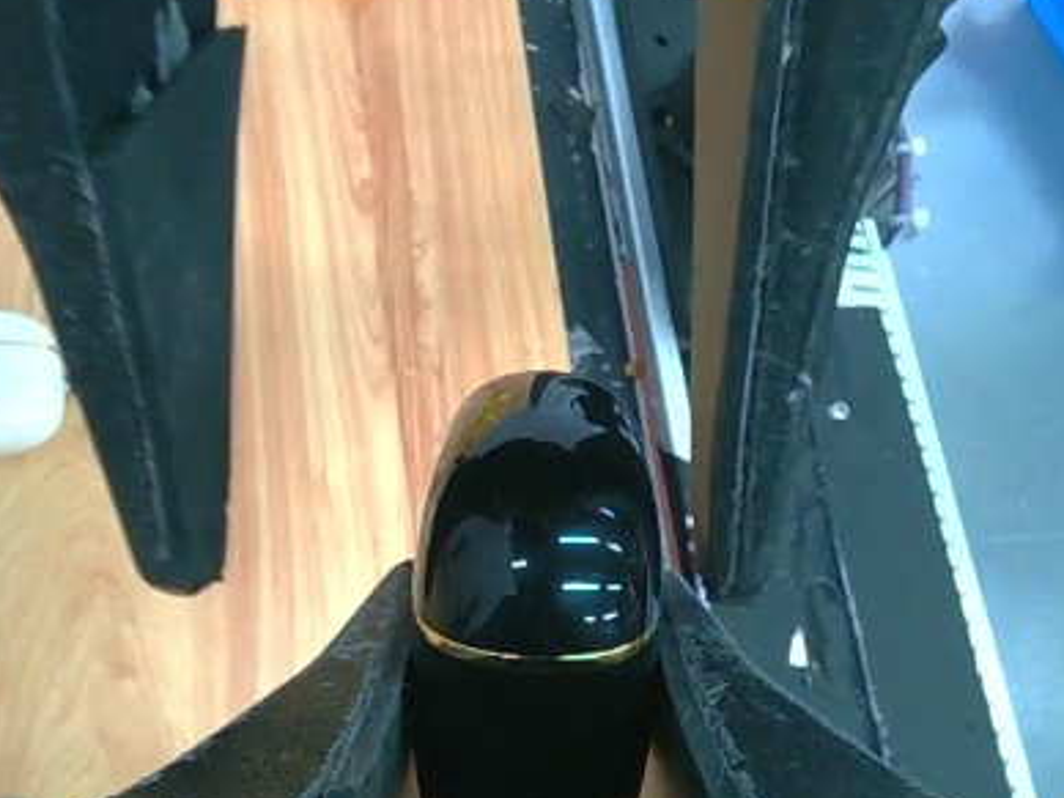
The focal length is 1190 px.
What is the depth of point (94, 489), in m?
0.365
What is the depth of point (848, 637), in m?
0.447
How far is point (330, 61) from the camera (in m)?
0.469
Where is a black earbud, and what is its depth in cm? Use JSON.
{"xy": [538, 558], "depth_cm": 10.1}
